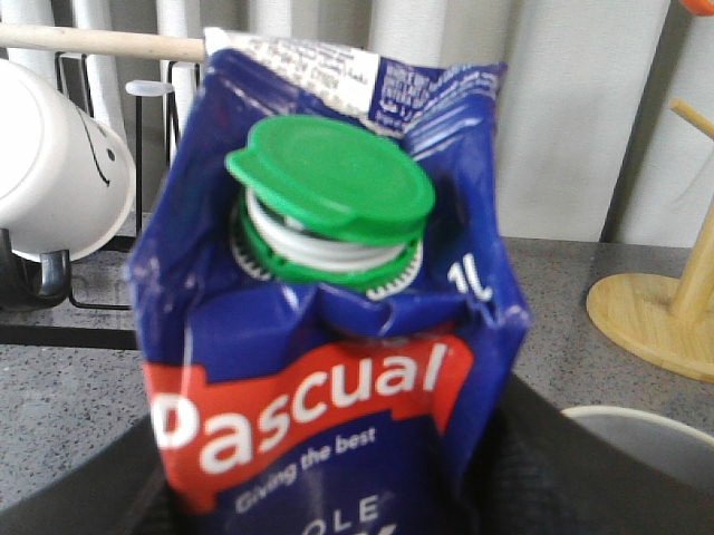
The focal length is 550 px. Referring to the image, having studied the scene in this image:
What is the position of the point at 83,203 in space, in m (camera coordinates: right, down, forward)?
(-0.140, -0.020, 0.281)

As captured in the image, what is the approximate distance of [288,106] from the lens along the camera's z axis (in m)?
0.090

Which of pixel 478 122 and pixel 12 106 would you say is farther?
pixel 12 106

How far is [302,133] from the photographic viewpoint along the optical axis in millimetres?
81

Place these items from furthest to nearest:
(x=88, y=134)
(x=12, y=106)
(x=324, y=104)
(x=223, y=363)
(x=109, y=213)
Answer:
(x=109, y=213) → (x=88, y=134) → (x=12, y=106) → (x=324, y=104) → (x=223, y=363)

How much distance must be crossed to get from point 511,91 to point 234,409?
0.479m

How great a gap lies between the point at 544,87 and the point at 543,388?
0.878ft

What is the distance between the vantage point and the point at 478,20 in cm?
46.6

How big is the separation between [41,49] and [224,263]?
12.96 inches

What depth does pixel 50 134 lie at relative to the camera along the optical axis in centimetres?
25.7

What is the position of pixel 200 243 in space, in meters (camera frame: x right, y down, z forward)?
(-0.020, 0.000, 0.070)

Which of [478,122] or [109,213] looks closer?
[478,122]

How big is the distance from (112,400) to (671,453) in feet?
0.890

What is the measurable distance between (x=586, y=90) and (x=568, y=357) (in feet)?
0.775

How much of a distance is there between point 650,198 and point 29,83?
50.9cm

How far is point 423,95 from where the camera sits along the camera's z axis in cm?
9.5

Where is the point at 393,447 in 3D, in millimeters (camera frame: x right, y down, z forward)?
(5, 31, 83)

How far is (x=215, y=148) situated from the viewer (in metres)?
0.078

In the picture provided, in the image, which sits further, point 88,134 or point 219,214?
point 88,134

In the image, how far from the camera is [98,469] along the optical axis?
0.240ft

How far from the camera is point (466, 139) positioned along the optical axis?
8.4cm

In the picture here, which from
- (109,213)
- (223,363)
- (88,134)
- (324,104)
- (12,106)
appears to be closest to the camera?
(223,363)

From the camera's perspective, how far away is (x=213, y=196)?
75mm
